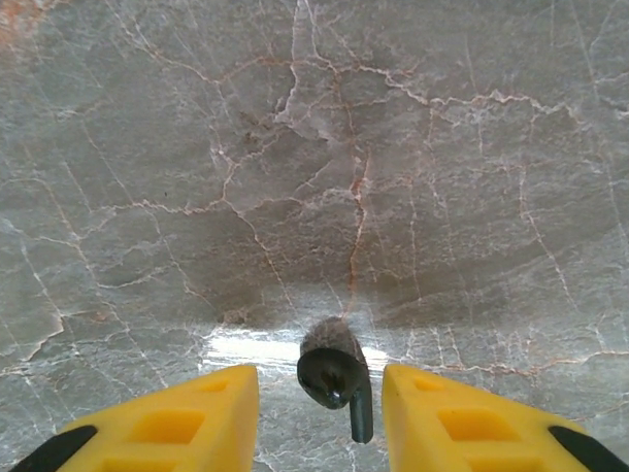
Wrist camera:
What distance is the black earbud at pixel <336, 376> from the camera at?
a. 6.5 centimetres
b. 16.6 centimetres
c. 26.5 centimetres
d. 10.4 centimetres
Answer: d
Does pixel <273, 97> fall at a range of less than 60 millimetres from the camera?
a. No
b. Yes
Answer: a
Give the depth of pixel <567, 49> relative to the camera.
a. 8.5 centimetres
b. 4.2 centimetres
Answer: a
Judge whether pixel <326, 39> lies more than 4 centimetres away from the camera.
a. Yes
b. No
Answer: a
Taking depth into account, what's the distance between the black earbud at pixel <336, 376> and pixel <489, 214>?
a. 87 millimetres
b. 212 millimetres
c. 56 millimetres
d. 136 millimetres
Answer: c
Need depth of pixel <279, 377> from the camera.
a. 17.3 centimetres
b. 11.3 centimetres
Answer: b
